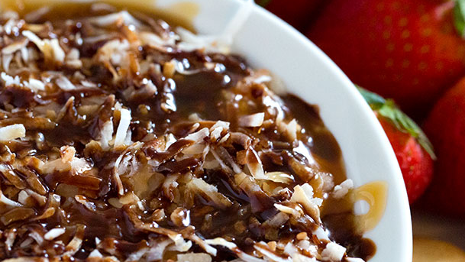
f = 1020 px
Question: If I drew a straight line from pixel x=331, y=171 to the red strawberry at x=405, y=144, how long would it be? Round it.
Answer: Roughly 2 inches.

Question: From where the camera sits, does the red strawberry at x=405, y=144 lie nearer than the coconut flake at x=122, y=127?
Answer: no

Question: From this vantage point, how far off is the green strawberry stem at x=397, y=118? Round it.
Answer: About 13 inches.

Question: Estimate depth: pixel x=331, y=171. Round it.
Answer: Maybe 11 inches.

Question: Estimate the true distance between the green strawberry stem at x=397, y=118 and the coconut flake at x=122, y=127. Round it.
Answer: My estimate is 4 inches.

Question: What's the camera depth reading for pixel x=308, y=127? Round it.
Answer: Roughly 12 inches from the viewpoint.

Question: I'd like the distance from the camera to pixel x=111, y=37. Round it.
Answer: Approximately 12 inches.

Question: Does pixel x=104, y=146 sit beyond the 19 inches mark from the camera?
Answer: no

